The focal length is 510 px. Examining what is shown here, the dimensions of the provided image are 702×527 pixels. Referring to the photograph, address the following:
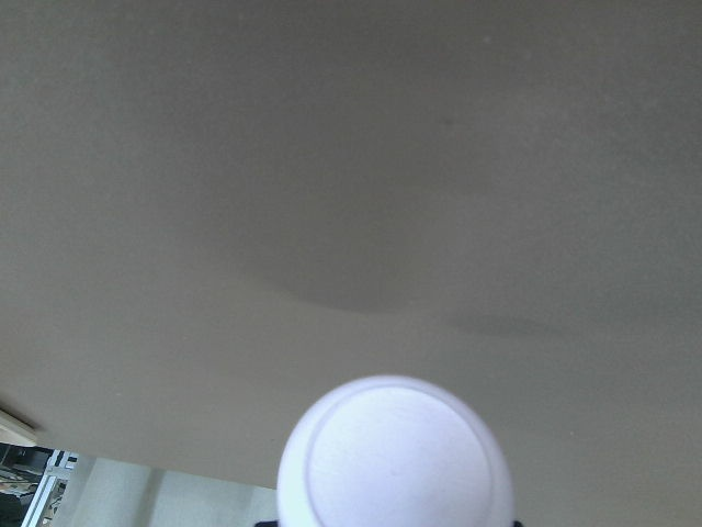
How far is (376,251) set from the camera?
0.17 metres

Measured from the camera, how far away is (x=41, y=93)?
0.13m

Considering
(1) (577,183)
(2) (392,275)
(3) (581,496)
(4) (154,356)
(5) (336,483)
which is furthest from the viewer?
(3) (581,496)

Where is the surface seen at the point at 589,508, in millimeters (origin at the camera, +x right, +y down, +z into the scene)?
(211, 215, 451)

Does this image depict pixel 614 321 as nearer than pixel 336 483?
No

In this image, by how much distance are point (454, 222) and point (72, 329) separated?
0.22 m

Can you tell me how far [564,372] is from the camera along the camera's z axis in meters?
0.23

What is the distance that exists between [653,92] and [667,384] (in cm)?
16.2

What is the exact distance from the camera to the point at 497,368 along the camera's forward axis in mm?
231

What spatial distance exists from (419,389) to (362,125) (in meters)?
0.06

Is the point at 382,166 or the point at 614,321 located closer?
the point at 382,166

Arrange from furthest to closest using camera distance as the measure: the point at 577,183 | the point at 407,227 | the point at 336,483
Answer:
1. the point at 407,227
2. the point at 577,183
3. the point at 336,483

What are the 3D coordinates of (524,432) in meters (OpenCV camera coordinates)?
(0.102, 0.098, 0.301)

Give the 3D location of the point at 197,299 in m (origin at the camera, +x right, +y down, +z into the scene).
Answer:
(-0.065, 0.014, 0.216)

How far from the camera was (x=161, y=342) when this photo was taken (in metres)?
0.26

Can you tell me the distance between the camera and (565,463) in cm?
34.3

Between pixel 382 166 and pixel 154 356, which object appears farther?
pixel 154 356

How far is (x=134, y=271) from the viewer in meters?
0.20

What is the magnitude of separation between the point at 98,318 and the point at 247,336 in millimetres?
76

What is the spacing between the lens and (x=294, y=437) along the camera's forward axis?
116mm

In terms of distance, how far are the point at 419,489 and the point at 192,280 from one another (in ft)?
0.43

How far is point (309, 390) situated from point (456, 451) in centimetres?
19.5

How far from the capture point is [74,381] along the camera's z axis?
1.156ft
